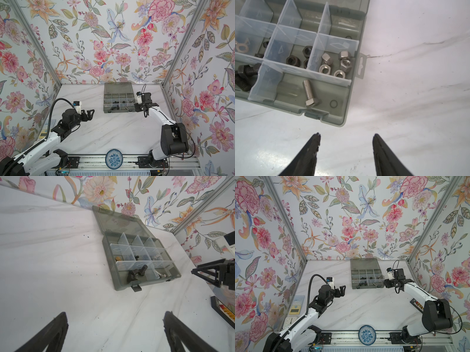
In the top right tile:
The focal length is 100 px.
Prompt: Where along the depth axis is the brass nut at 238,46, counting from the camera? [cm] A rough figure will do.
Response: 16

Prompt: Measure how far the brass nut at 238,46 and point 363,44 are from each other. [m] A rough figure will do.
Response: 0.24

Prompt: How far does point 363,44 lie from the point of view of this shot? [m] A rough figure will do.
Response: 0.23

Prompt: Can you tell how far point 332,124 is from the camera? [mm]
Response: 150

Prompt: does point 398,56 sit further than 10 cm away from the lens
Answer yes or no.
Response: Yes.

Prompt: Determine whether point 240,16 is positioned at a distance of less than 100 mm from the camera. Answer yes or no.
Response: No.

